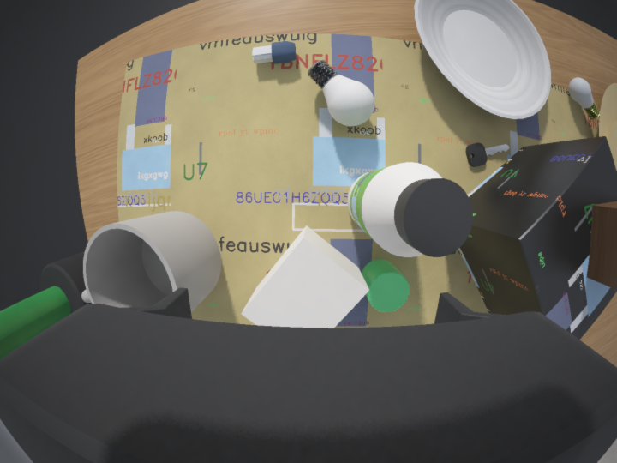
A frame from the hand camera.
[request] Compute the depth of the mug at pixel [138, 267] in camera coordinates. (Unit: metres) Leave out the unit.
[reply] 0.203
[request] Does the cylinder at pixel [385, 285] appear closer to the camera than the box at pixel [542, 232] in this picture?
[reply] no
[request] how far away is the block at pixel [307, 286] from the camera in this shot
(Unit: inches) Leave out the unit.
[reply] 6.4
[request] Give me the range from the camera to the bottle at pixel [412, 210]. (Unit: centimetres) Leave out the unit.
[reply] 9.4
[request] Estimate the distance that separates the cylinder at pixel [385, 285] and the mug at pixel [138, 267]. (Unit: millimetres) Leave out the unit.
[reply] 200
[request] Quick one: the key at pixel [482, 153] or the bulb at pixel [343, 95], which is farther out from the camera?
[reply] key
